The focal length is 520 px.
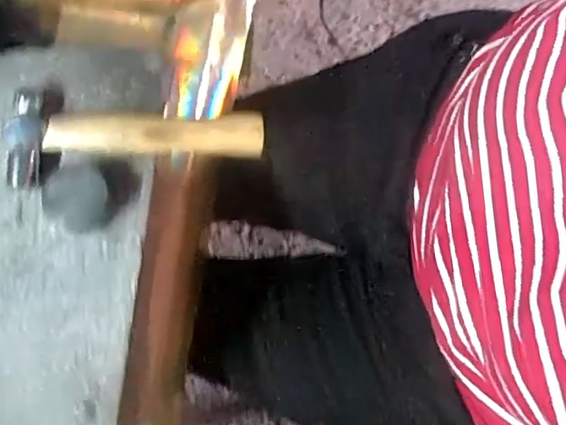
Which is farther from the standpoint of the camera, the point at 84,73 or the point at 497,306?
the point at 84,73

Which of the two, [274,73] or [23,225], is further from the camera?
[274,73]

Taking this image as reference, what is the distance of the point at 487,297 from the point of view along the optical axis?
282 mm

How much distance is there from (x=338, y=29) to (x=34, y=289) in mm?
867

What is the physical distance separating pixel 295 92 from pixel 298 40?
568mm

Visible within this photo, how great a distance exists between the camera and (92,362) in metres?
0.292

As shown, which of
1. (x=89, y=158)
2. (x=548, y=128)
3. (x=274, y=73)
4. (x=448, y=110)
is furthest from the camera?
(x=274, y=73)

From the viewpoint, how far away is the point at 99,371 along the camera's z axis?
0.291 metres

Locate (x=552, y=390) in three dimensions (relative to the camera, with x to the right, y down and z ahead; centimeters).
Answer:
(12.3, 8.2, 25.1)

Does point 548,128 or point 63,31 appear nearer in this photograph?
point 548,128

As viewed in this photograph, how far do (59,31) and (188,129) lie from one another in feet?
0.517

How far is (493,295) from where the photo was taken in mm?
279

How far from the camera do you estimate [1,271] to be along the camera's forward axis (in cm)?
29.5

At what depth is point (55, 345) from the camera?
0.955ft

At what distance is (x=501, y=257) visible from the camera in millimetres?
276

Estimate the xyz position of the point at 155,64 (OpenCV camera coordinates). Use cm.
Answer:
(-8.5, -9.8, 34.0)

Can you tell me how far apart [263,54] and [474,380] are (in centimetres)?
80.3

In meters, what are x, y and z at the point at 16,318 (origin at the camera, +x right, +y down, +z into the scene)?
(-0.152, 0.060, 0.291)

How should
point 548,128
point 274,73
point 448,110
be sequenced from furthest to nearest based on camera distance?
point 274,73
point 448,110
point 548,128

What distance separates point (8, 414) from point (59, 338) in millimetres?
46

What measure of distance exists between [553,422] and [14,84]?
1.149ft

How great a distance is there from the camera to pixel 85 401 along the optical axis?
28.3 cm

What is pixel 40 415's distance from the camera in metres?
0.277
